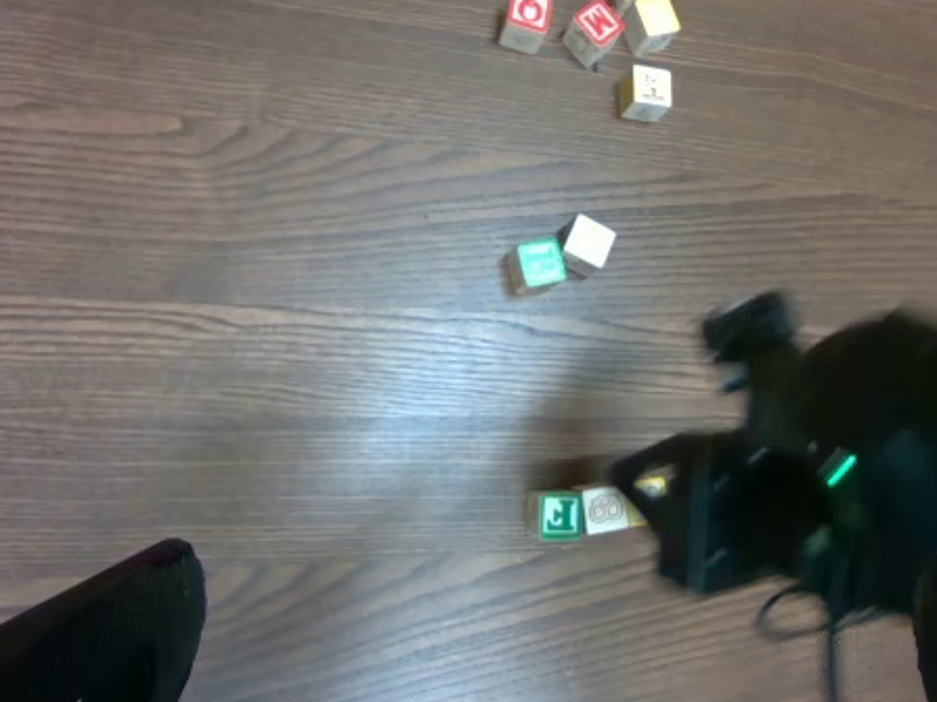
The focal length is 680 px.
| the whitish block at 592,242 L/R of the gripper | Right. |
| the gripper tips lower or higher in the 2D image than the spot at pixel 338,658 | Higher. |
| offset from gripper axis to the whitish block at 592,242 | Right 2.9 cm, down 7.7 cm. |
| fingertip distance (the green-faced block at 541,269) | 37.6 cm. |
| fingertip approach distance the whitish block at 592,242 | 38.7 cm. |
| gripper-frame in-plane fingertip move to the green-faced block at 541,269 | Left 0.6 cm, down 8.9 cm. |
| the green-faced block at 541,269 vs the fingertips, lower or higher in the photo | Higher. |
